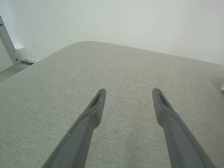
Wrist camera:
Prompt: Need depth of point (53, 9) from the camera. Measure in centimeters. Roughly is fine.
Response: 67 cm

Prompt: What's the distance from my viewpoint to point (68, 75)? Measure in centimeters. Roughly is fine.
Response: 29 cm

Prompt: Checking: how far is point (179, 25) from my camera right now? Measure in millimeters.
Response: 521 mm

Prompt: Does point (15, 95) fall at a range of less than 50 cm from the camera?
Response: Yep

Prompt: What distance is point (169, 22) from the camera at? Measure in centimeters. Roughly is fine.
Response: 53 cm

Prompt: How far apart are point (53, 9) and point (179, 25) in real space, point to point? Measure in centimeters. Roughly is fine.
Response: 67 cm

